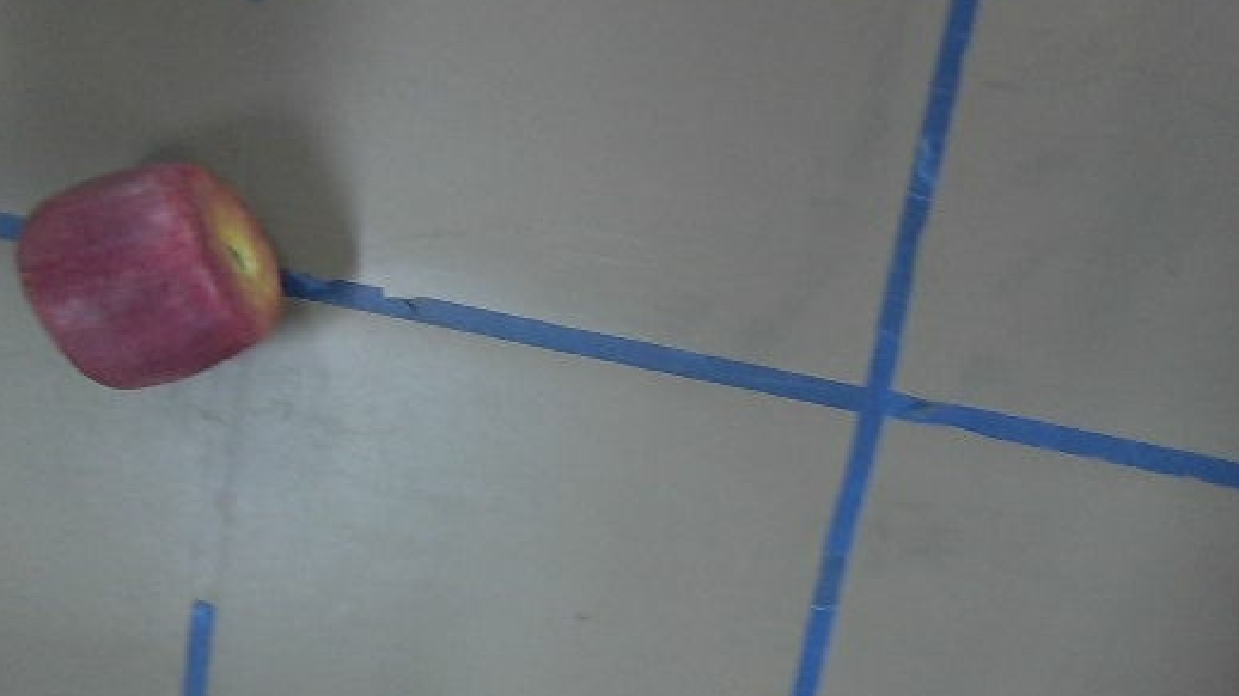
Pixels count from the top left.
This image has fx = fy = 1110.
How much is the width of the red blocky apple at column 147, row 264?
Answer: about 7.7 centimeters
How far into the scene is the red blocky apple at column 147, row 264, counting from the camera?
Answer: about 36.3 centimeters
